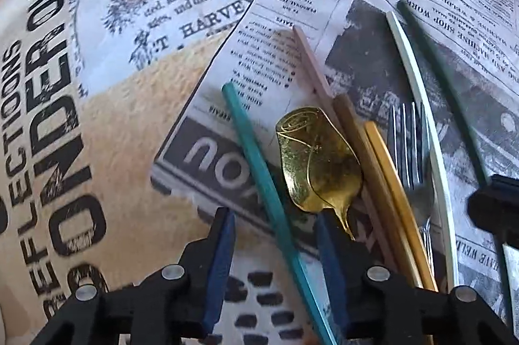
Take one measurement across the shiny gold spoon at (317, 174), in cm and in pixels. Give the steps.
Real size ≈ 3.1 cm
Endpoints: (286, 184), (358, 162)
Size in pixels = sqrt((358 - 286)^2 + (184 - 162)^2) = 75 px
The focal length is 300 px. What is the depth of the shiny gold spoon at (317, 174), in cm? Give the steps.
Distance = focal length * real size / size in pixels = 300 * 3.1 / 75 = 12.4 cm
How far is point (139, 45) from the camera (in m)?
0.153
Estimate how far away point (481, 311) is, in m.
0.054
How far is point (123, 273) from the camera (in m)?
0.118
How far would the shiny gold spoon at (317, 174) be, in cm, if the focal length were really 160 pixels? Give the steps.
Distance = focal length * real size / size in pixels = 160 * 3.1 / 75 = 6.6 cm
